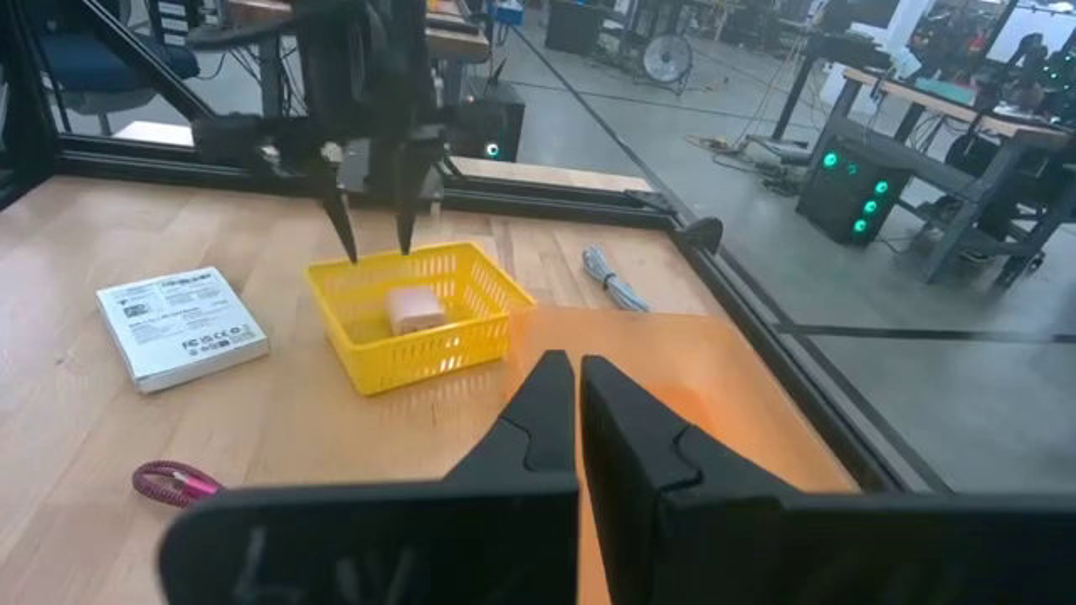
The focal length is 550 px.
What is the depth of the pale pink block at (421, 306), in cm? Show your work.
Actual span ≈ 4.3 cm
Endpoints: (388, 313), (441, 302)
Apparent span = √((441 - 388)² + (313 - 302)²) = 54 px
Distance from the camera = focal length · actual span / apparent span = 550 · 4.3 / 54 = 43.8 cm
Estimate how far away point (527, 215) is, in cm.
70.1
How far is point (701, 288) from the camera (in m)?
0.627
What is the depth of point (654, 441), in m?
0.072
